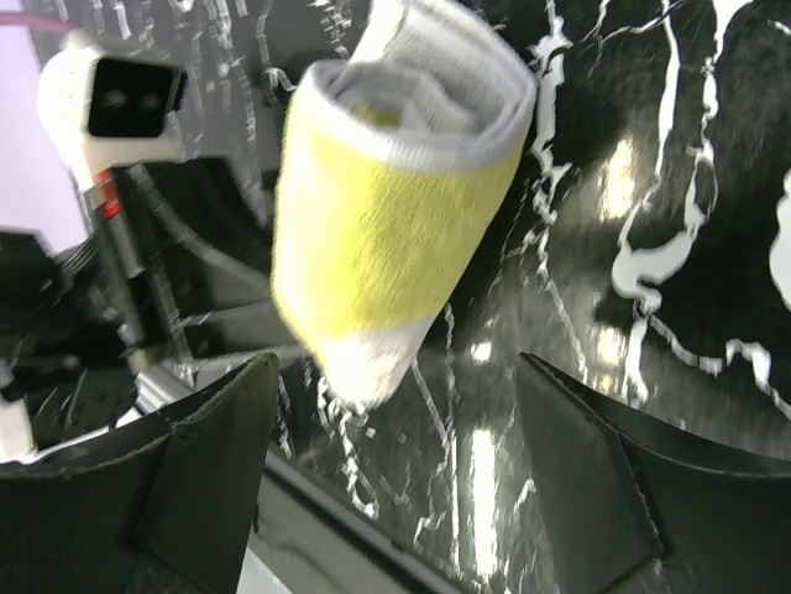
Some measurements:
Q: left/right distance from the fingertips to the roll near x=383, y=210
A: 0.003 m to the left.
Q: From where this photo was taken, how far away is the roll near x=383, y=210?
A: 0.132 m.
